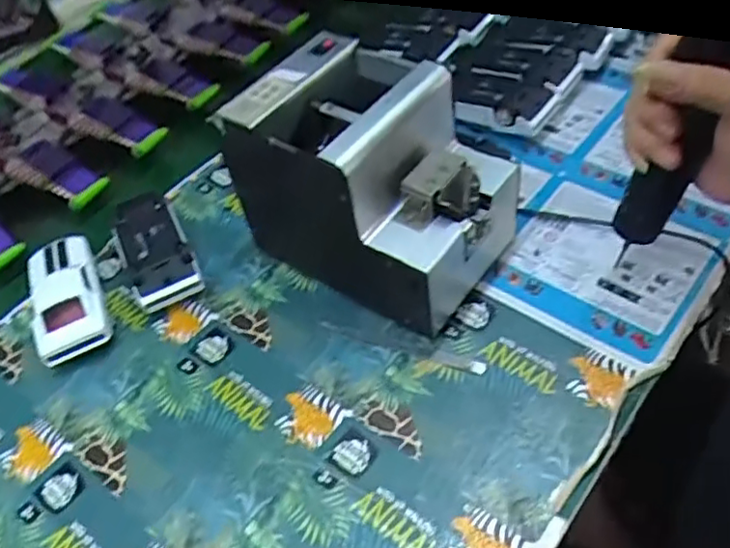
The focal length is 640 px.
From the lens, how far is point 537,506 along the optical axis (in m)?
0.391

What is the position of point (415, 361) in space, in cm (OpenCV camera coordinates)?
(3.7, 6.4, 46.6)

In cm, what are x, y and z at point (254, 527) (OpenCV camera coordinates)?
(-7.0, 16.0, 40.4)

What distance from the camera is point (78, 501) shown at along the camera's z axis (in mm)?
431

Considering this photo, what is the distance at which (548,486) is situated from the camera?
39.5 centimetres

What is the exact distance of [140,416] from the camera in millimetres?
471

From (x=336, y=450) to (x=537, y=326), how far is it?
0.172m

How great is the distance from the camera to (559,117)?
59.0 cm

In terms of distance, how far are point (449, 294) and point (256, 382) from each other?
0.557ft

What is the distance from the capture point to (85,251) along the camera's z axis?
56.0 centimetres

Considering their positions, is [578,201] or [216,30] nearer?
[578,201]

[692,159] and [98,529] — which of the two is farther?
[98,529]

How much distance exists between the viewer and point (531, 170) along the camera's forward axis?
577 millimetres

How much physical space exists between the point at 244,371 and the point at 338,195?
0.160 metres

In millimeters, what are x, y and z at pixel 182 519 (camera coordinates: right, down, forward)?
(-118, 159, 413)

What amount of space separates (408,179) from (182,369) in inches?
8.93

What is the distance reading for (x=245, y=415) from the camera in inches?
18.00

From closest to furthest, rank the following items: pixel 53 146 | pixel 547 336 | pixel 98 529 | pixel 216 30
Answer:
pixel 98 529 < pixel 547 336 < pixel 53 146 < pixel 216 30

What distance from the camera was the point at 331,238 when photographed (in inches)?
18.29

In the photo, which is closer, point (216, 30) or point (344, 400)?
point (344, 400)

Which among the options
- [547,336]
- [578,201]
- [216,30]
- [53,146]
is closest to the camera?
[547,336]

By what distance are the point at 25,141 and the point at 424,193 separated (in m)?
0.486

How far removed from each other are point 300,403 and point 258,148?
0.601 feet
